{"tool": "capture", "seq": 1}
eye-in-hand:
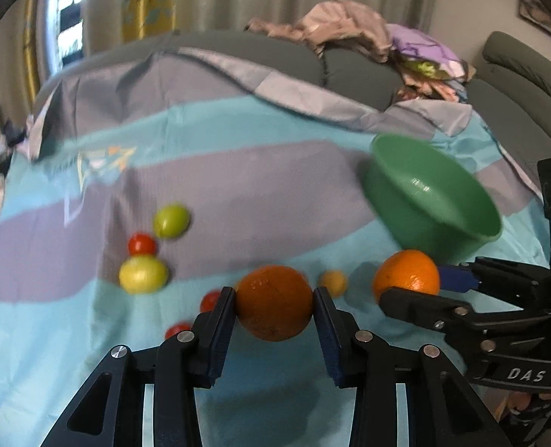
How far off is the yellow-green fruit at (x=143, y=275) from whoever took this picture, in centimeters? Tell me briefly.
Estimated at 16.7 cm.

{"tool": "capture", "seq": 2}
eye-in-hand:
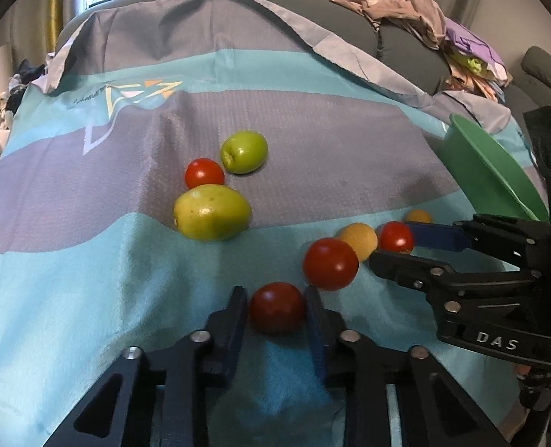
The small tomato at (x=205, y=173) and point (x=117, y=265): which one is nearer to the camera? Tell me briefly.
It's point (x=117, y=265).

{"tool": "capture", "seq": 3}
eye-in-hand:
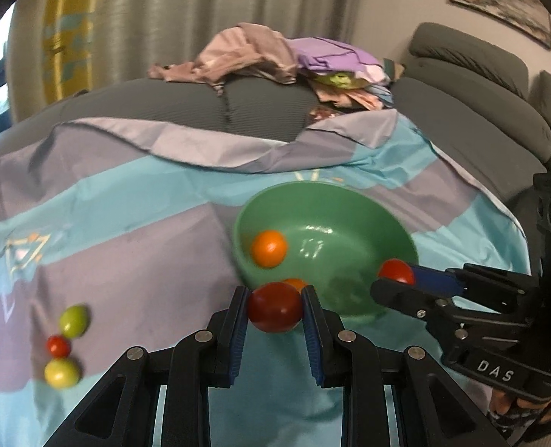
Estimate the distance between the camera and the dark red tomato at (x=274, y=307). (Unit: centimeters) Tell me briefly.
It's roughly 10.3 cm from the lens.

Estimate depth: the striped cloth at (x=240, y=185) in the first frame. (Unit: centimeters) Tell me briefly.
The depth is 27.9 cm.

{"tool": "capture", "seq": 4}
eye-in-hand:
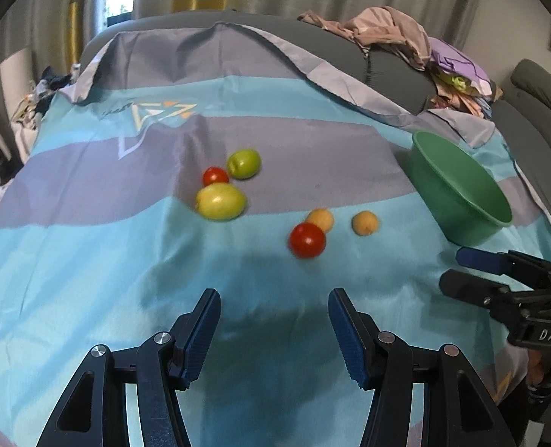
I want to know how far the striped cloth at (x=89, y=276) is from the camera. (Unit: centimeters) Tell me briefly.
14.7 cm.

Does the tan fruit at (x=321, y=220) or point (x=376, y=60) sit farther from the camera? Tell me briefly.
Point (x=376, y=60) sits farther back.

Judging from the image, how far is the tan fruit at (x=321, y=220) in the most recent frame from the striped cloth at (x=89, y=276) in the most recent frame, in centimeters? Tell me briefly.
roughly 21.4 cm

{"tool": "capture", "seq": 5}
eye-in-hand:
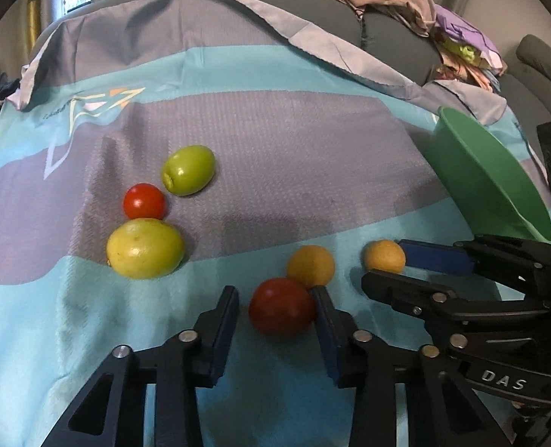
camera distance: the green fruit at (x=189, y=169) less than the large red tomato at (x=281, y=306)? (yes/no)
No

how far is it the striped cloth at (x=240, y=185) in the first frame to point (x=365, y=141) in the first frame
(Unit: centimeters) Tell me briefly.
My estimate is 27.7 cm.

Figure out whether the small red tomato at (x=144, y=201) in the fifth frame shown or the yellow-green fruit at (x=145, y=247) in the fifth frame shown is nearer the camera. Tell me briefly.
The yellow-green fruit.

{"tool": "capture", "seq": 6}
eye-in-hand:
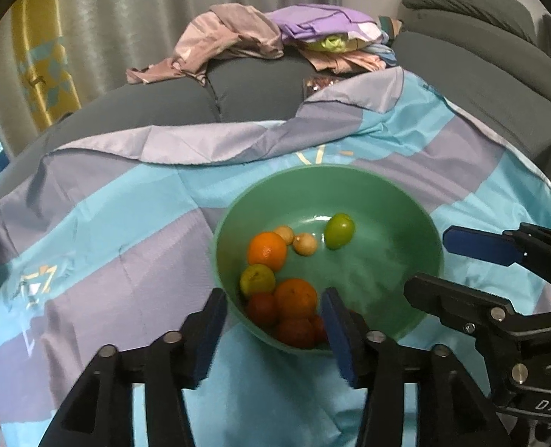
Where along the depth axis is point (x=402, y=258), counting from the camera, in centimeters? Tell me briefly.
Close to 22.8 cm.

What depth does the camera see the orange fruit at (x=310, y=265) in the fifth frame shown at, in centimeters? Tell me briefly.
12.1 cm from the camera.

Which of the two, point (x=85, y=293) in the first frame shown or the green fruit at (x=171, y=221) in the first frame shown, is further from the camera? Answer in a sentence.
The green fruit at (x=171, y=221) in the first frame shown is further away.

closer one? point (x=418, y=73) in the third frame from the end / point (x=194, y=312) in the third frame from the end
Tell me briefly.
Point (x=194, y=312) in the third frame from the end.

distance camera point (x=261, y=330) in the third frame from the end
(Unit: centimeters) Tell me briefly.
It's about 13.7 cm away.

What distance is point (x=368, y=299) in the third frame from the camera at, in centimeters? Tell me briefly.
I'd estimate 26.2 cm.

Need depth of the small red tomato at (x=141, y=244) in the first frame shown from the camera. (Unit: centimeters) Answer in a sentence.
The camera is 19.5 cm from the small red tomato at (x=141, y=244) in the first frame shown.

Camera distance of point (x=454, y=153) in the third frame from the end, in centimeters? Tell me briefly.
Roughly 31.4 cm.

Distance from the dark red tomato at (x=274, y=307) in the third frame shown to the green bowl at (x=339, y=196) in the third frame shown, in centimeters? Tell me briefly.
It's about 24.1 cm.

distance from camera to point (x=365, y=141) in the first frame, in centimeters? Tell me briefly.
Estimated at 41.0 cm.

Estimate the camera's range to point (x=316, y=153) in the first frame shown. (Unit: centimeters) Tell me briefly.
Its depth is about 31.5 cm.

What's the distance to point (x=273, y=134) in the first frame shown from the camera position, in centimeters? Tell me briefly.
It's about 39.5 cm away.

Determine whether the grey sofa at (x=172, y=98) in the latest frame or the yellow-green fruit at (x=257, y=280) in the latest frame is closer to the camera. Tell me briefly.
The yellow-green fruit is the nearer one.

